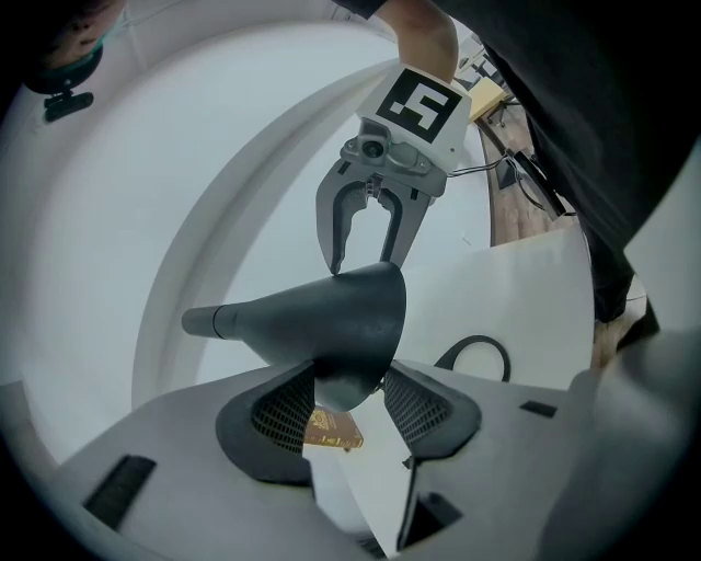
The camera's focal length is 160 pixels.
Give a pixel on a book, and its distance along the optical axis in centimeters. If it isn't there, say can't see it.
<332, 428>, 41.9 cm
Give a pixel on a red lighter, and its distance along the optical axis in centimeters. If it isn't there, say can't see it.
can't see it
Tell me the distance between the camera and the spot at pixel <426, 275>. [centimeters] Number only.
50.6
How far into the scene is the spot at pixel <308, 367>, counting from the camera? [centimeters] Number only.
9.9
